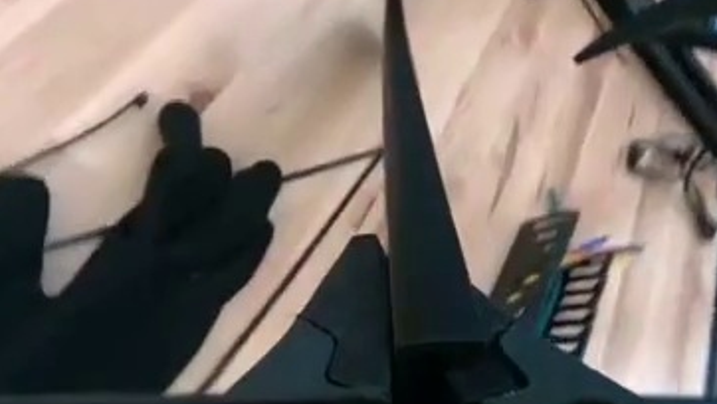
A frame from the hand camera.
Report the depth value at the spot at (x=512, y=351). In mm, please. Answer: It's roughly 69 millimeters from the lens.
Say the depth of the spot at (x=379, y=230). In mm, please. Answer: The camera is 397 millimeters from the spot at (x=379, y=230).
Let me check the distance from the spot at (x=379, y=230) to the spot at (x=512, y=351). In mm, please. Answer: Close to 328 millimeters.
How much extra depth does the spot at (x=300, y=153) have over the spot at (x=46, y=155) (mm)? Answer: 91 millimeters farther.
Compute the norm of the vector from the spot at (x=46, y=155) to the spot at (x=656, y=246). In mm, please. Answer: My estimate is 534 millimeters.
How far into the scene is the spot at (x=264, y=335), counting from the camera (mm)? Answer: It's about 331 millimeters away.
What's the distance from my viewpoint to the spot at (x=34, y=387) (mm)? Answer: Its depth is about 240 millimeters.
